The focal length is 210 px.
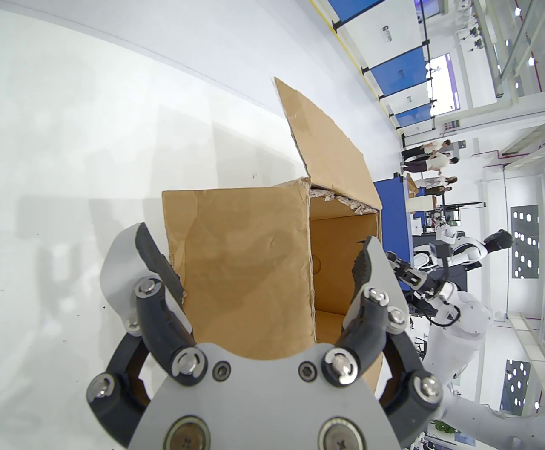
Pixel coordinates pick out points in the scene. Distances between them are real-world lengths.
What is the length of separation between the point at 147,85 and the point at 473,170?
27.059ft

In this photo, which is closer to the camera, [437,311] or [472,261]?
[437,311]

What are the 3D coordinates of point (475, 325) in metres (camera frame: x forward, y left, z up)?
(0.443, -0.502, -0.226)

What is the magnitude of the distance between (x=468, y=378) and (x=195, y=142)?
8.24 m

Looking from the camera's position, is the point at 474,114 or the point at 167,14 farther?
the point at 474,114

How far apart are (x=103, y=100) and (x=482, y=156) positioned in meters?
8.39

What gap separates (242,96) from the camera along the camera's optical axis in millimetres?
1325

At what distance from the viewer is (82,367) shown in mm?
169

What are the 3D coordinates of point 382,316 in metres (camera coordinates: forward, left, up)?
(0.077, -0.045, -0.033)

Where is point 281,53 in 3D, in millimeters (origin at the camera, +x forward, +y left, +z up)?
(1704, -143, 1537)

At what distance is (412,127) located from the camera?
5769 millimetres

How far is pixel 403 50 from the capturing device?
318.2cm

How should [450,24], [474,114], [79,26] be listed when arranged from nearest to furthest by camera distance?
[79,26], [450,24], [474,114]

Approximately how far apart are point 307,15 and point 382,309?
3269 mm

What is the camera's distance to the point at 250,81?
4.550 feet

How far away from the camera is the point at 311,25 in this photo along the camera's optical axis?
7.272 ft

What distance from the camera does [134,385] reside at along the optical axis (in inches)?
2.76

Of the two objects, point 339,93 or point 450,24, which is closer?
point 339,93

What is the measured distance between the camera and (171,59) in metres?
0.97

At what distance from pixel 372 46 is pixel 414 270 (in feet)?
14.06

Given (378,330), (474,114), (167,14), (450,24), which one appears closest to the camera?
(378,330)

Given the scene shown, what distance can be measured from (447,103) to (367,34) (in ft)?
12.66

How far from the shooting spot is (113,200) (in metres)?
0.20
